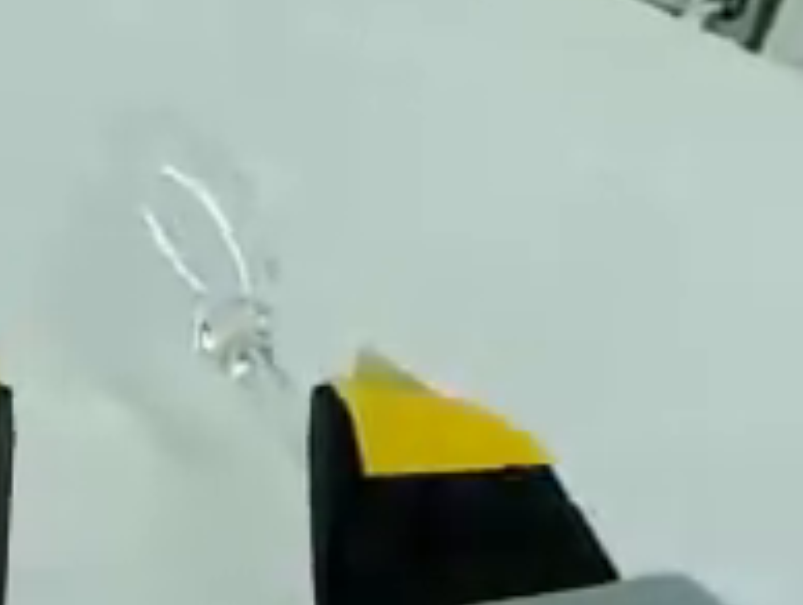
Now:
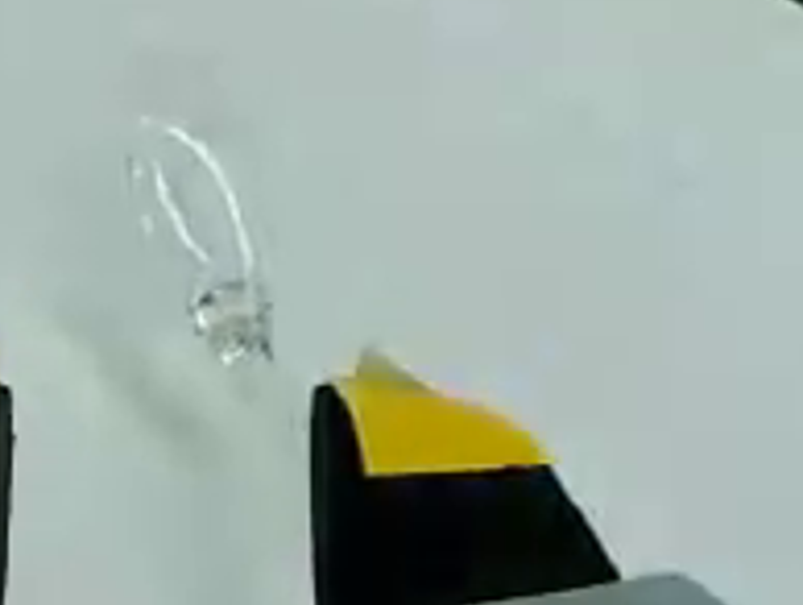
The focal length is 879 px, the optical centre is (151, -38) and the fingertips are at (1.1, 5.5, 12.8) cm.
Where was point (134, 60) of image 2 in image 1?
[115, 111]
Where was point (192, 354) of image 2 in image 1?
[198, 370]
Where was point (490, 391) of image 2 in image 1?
[487, 394]
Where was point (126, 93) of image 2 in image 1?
[110, 140]
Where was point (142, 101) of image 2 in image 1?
[127, 147]
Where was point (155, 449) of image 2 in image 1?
[161, 463]
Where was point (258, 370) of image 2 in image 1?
[264, 382]
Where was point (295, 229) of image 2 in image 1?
[291, 257]
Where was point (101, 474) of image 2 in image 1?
[107, 488]
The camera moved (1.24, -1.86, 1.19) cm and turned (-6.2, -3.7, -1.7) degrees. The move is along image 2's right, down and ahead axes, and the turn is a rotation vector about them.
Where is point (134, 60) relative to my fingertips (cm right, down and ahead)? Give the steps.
In image 1: (115, 111)
Lens distortion: small
Without the rotation = (115, 111) rotated by (6.2, 3.7, 1.7) degrees = (169, 14)
Disparity in y = 14 - 60 = -46 px
Pixels from centre = 14 - (-38) = 52 px
Depth = (focal length × move down - pixels from centre × move ahead) / disparity = (879 × (-1.86) - 52 × 1.19) / (-46) = (-1634.94 - 61.88) / (-46) = -1696.82 / (-46) = 36.9 cm
Right of the camera = (x - centre x) × depth / focal length = (134 - 151) × 36.9 / 879 = -0.7 cm
Down from the camera = (y - centre y) × depth / focal length = (60 - (-38)) × 36.9 / 879 = 4.1 cm
From the fingertips = (right, down, depth) - fingertips = (-0.7, 4.1, 36.9) - (1.1, 5.5, 12.8) = (-1.8, -1.4, 24.1) cm
Between the fingers? no
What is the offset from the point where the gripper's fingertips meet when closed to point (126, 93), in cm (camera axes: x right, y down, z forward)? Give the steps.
In image 1: (110, 140)
Lens distortion: small
Without the rotation = (110, 140) rotated by (6.2, 3.7, 1.7) degrees = (163, 42)
Disparity in y = 42 - 93 = -51 px
Pixels from centre = 42 - (-38) = 80 px
Depth = (focal length × move down - pixels from centre × move ahead) / disparity = (879 × (-1.86) - 80 × 1.19) / (-51) = (-1634.94 - 95.2) / (-51) = -1730.14 / (-51) = 33.9 cm
Right of the camera = (x - centre x) × depth / focal length = (126 - 151) × 33.9 / 879 = -1.0 cm
Down from the camera = (y - centre y) × depth / focal length = (93 - (-38)) × 33.9 / 879 = 5.1 cm
From the fingertips = (right, down, depth) - fingertips = (-1.0, 5.1, 33.9) - (1.1, 5.5, 12.8) = (-2.1, -0.4, 21.1) cm
Between the fingers? no
